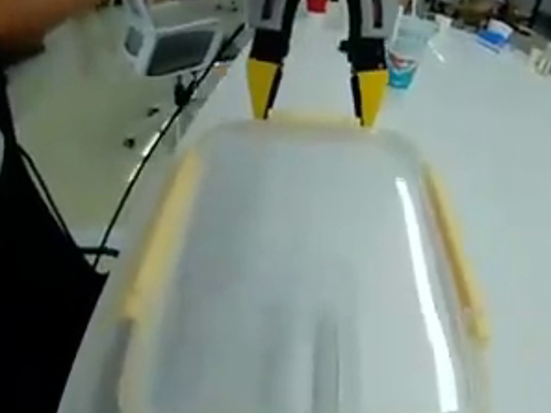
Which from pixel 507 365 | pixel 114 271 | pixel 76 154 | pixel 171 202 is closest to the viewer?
pixel 171 202

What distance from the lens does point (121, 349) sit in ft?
1.132

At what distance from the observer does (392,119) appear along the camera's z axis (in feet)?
2.412

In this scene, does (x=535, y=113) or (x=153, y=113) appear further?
(x=153, y=113)

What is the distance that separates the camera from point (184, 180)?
0.751 feet

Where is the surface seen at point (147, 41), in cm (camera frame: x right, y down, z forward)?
(-55.4, -74.0, 153.8)

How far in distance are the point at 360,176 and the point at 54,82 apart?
3.339 metres

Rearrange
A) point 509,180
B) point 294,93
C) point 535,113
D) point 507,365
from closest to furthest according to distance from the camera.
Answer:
point 507,365 < point 509,180 < point 294,93 < point 535,113

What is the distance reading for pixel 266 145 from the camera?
260 mm

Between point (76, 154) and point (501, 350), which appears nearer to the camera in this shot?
point (501, 350)

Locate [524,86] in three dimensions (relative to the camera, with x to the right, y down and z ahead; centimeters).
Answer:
(81.9, -46.0, 109.9)

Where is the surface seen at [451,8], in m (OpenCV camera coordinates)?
(2.342, -2.949, 4.627)

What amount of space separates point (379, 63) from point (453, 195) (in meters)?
0.386

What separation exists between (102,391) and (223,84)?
657 mm

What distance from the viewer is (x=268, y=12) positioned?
0.787ft

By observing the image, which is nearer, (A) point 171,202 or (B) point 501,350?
(A) point 171,202

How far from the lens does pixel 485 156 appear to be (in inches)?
26.42

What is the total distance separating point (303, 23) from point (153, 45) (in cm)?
65.4

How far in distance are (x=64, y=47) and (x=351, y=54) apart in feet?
14.476

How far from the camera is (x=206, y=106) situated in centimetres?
72.2

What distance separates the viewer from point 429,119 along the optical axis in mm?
756

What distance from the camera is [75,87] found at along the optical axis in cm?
263.2

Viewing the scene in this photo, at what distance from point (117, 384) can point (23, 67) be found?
4.145 metres
